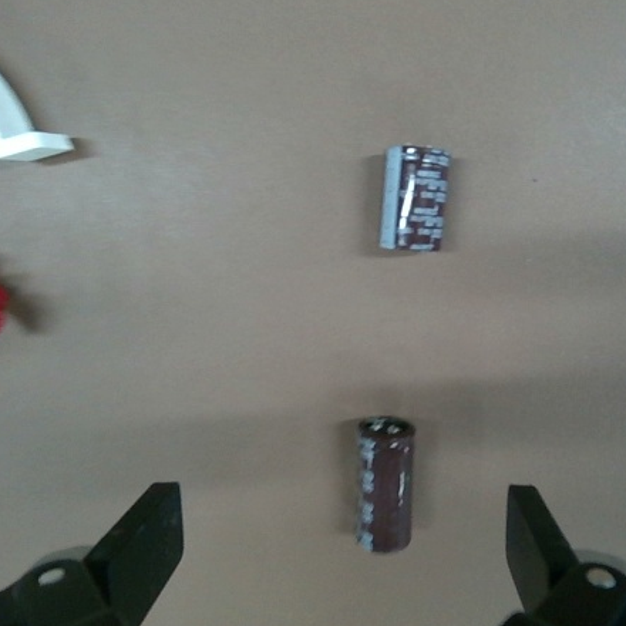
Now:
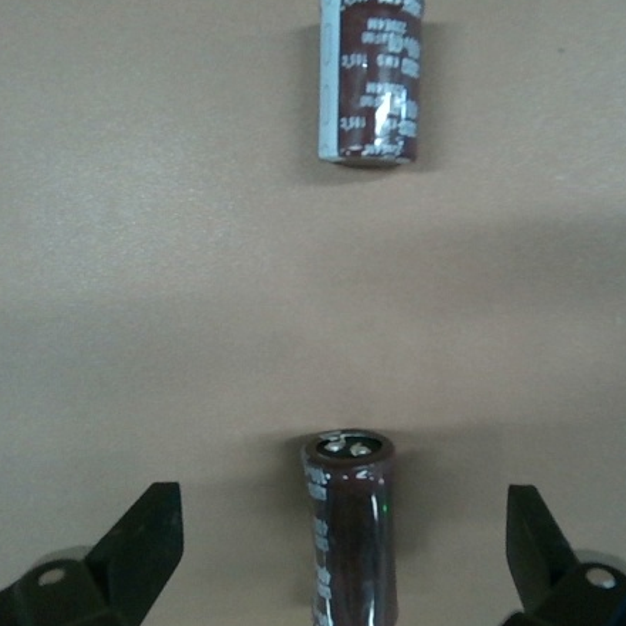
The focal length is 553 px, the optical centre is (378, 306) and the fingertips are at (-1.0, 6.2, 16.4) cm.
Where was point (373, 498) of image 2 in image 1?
[402, 460]
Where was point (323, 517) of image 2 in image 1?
[369, 470]
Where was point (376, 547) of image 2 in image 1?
[402, 491]
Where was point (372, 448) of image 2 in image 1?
[402, 428]
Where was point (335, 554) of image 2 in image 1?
[375, 494]
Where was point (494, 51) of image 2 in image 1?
[492, 180]
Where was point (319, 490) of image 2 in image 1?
[367, 453]
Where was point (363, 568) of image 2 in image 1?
[393, 504]
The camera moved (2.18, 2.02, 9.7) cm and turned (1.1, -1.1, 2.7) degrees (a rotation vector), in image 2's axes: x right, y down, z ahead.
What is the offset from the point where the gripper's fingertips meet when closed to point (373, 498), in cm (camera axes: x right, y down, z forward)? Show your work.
In image 1: (402, 460)
Lens distortion: small
Corrected for the turn = (402, 460) rotated by (-1.1, 1.1, -2.7) degrees = (420, 470)
Disparity in x = 420 - 373 = 47 px
Pixels from centre = 420 - 378 = 42 px
Depth = (focal length * move right - pixels from centre * move ahead) / disparity = (553 * 2.18 - 42 * 9.7) / 47 = (1205.54 - 407.4) / 47 = 798.14 / 47 = 17.0 cm
Right of the camera = (x - centre x) * depth / focal length = (373 - 378) * 17.0 / 553 = -0.2 cm
Down from the camera = (y - centre y) * depth / focal length = (498 - 306) * 17.0 / 553 = 5.9 cm
From the fingertips = (right, down, depth) - fingertips = (-0.2, 5.9, 17.0) - (-1.0, 6.2, 16.4) = (0.8, -0.3, 0.6) cm
Between the fingers? maybe
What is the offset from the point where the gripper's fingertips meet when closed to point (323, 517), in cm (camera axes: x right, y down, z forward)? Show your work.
In image 1: (369, 470)
Lens distortion: small
Corrected for the turn = (369, 470) rotated by (-1.1, 1.1, -2.7) degrees = (388, 482)
Disparity in x = 388 - 323 = 65 px
Pixels from centre = 388 - 378 = 10 px
Depth = (focal length * move right - pixels from centre * move ahead) / disparity = (553 * 2.18 - 10 * 9.7) / 65 = (1205.54 - 97) / 65 = 1108.54 / 65 = 17.1 cm
Right of the camera = (x - centre x) * depth / focal length = (323 - 378) * 17.1 / 553 = -1.7 cm
Down from the camera = (y - centre y) * depth / focal length = (517 - 306) * 17.1 / 553 = 6.5 cm
From the fingertips = (right, down, depth) - fingertips = (-1.7, 6.5, 17.1) - (-1.0, 6.2, 16.4) = (-0.7, 0.3, 0.7) cm
Between the fingers? maybe
